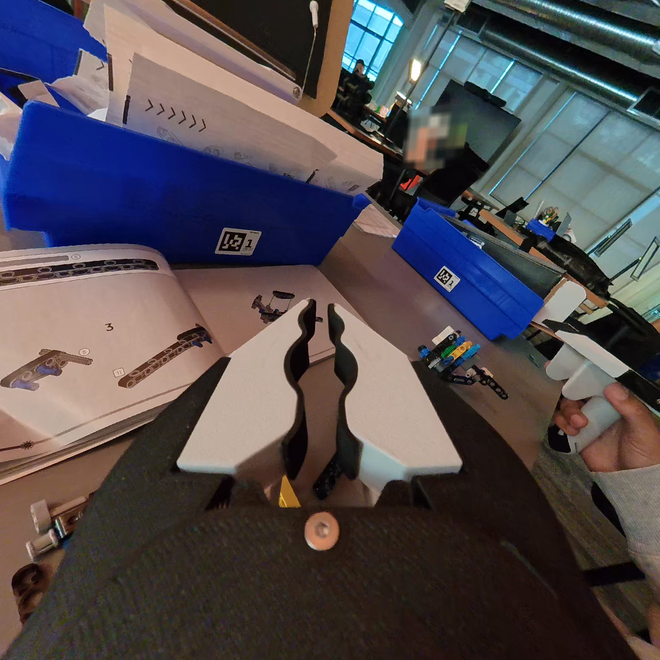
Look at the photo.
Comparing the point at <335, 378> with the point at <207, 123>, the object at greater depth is the point at <335, 378>.
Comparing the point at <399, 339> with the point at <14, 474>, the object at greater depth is the point at <399, 339>.
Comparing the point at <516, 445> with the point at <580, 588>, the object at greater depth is the point at <516, 445>.
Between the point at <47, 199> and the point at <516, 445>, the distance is 454 mm.
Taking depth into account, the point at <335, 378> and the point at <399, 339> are 135 mm apart.
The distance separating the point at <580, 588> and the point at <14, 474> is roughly 191 mm.
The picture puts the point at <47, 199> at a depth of 166 mm.
